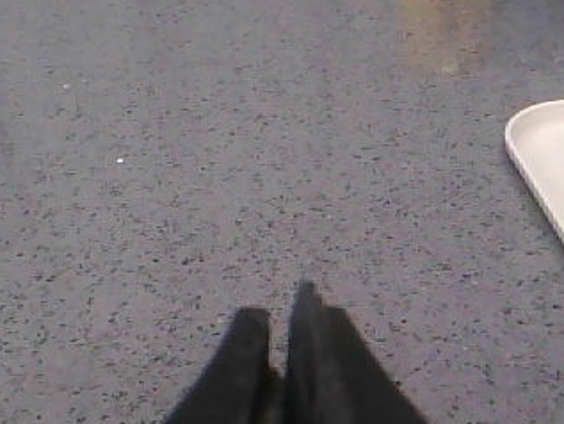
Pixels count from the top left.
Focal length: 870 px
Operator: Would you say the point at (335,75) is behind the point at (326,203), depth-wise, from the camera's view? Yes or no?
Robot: Yes
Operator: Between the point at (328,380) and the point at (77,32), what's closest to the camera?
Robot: The point at (328,380)
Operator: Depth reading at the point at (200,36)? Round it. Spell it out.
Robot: Sixty centimetres
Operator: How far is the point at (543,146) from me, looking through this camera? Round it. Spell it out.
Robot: Forty-four centimetres
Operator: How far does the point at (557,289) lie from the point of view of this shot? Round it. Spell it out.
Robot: Thirty-six centimetres
